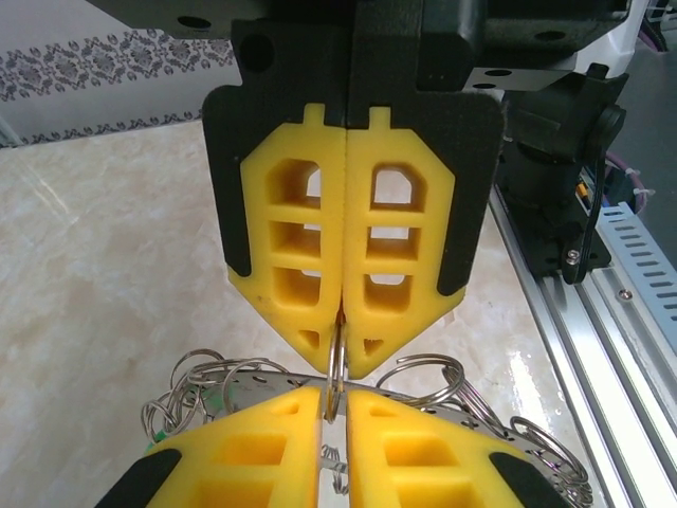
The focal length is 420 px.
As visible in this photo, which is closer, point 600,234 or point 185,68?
point 600,234

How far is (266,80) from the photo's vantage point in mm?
72

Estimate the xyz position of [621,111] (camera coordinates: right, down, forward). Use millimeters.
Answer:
(219, -110, 311)

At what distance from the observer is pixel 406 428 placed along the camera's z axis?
0.238 feet

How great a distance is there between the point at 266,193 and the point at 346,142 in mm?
19

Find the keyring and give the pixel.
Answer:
(336,370)

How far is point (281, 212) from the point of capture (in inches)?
3.25

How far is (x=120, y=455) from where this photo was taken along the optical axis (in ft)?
1.07

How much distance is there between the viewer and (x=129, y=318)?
40.8 cm

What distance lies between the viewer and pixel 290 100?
0.07 meters

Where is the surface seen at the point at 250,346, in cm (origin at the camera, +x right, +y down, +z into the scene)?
(-7.2, 7.9, 37.1)

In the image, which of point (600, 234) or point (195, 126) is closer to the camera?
point (600, 234)

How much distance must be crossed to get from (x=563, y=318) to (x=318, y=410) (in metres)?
0.33

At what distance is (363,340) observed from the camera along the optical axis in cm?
9.6

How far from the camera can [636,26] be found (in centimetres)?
28.2

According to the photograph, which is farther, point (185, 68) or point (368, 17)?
point (185, 68)

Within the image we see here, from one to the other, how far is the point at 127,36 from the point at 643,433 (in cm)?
74.0

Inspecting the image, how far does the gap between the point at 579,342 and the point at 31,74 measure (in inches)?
31.58
